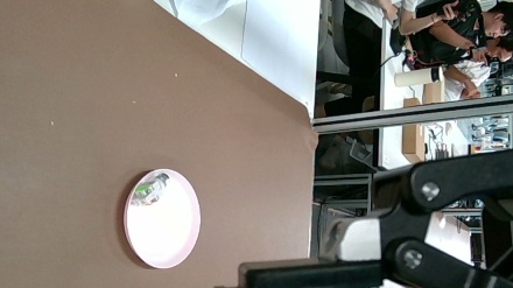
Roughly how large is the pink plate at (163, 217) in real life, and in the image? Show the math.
True span ≈ 18.0 cm
Edges: (162, 169), (162, 268)
Span in the image = 268 − 169 = 99 px
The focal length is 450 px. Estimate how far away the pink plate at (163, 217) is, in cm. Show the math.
Distance from the camera = focal length × true span ÷ span in the image = 450 × 18.0 ÷ 99 = 81.8 cm
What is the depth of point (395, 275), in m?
0.141
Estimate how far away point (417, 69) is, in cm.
242.6
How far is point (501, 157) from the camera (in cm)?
14.9
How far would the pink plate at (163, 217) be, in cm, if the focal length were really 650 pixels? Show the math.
Distance from the camera = focal length × true span ÷ span in the image = 650 × 18.0 ÷ 99 = 118.2 cm
